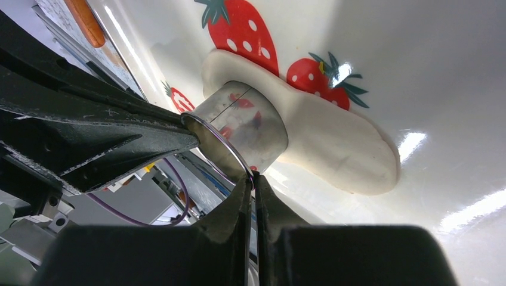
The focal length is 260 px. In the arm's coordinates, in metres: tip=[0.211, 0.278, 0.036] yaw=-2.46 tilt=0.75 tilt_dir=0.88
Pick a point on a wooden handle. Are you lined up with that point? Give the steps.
Wooden handle: at (90, 28)
Going straight down, the gripper lands at: (281, 149)
Offset right in the picture ≈ -0.249 m
Offset up in the picture ≈ -0.022 m (measured parallel to the ground, though from here the point appears above the landing spot)
Picture right, in the arm's axes = (cos(yaw), sin(yaw)) = (cos(-2.46), sin(-2.46)) = (-0.777, -0.630)
Picture up, in the arm's axes = (-sin(yaw), cos(yaw)) = (0.630, -0.777)
Move = offset right × picture right + offset up × picture up = -0.249 × (-0.777, -0.630) + (-0.022) × (0.630, -0.777) = (0.180, 0.174) m
Target = tip + move = (0.211, 0.278) + (0.180, 0.174) = (0.391, 0.452) m
Distance to move = √(0.180² + 0.174²) = 0.250 m
Lined up (within 0.02 m)? 0.250 ≥ 0.02, so no
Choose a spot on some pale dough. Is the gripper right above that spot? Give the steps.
Pale dough: at (338, 147)
Going straight down, the gripper lands at: (281, 149)
Offset right in the picture ≈ 0.029 m
Offset up in the picture ≈ 0.031 m
Picture right, in the arm's axes = (cos(yaw), sin(yaw)) = (cos(-2.46), sin(-2.46)) = (-0.777, -0.630)
Picture up, in the arm's axes = (-sin(yaw), cos(yaw)) = (0.630, -0.777)
Move = offset right × picture right + offset up × picture up = 0.029 × (-0.777, -0.630) + 0.031 × (0.630, -0.777) = (-0.003, -0.042) m
Target = tip + move = (0.211, 0.278) + (-0.003, -0.042) = (0.208, 0.236) m
Distance to move = √((-0.003)² + (-0.042)²) = 0.042 m
Lined up (within 0.02 m)? 0.042 ≥ 0.02, so no
